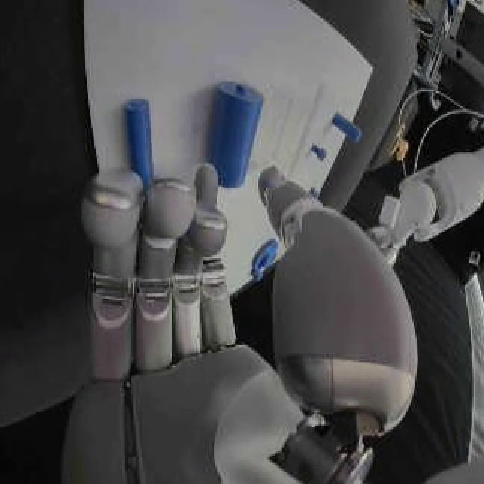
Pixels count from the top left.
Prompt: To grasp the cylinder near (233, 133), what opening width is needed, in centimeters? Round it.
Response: roughly 3 centimeters

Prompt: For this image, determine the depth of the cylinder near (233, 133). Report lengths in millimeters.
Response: roughly 128 millimeters

